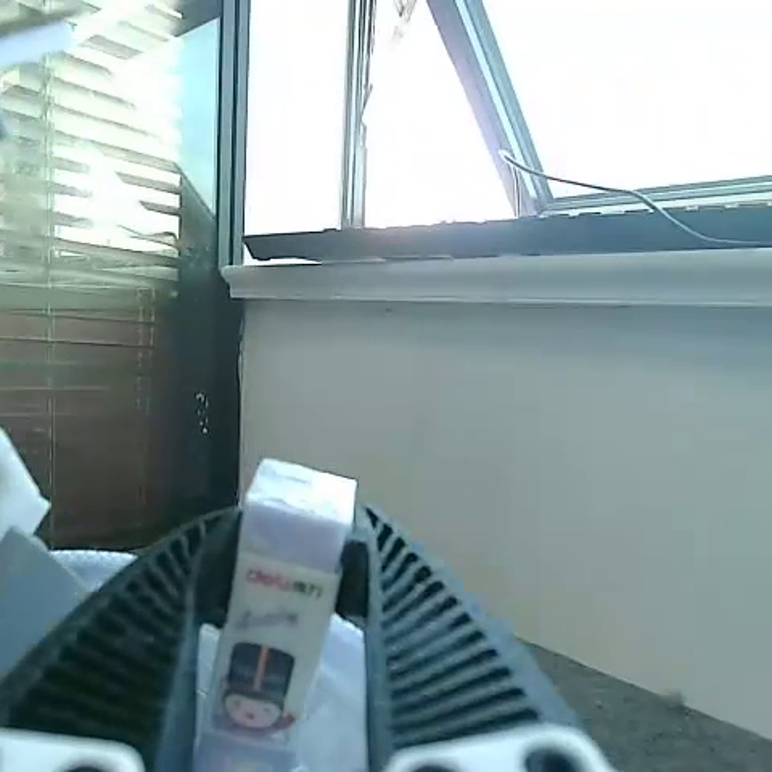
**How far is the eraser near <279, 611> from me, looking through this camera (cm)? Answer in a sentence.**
Looking through the camera, the eraser near <279, 611> is about 12.2 cm away.

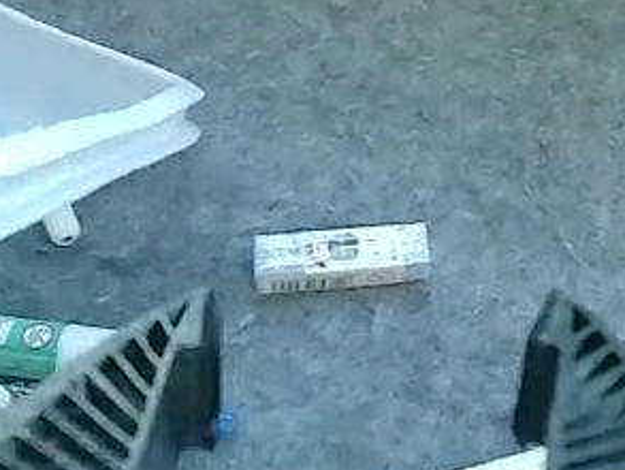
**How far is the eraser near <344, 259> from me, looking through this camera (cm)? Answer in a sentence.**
Looking through the camera, the eraser near <344, 259> is about 32.6 cm away.

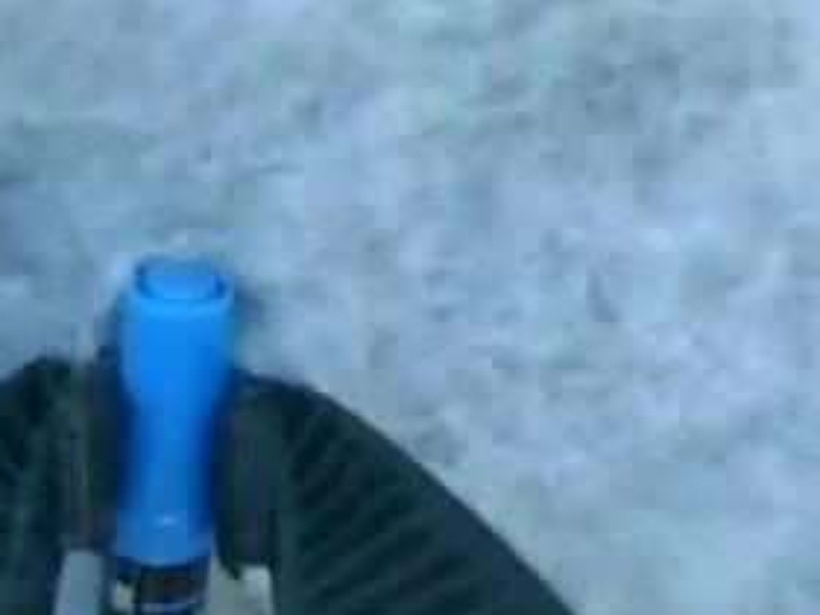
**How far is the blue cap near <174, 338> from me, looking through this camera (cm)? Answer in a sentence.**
Looking through the camera, the blue cap near <174, 338> is about 11.4 cm away.

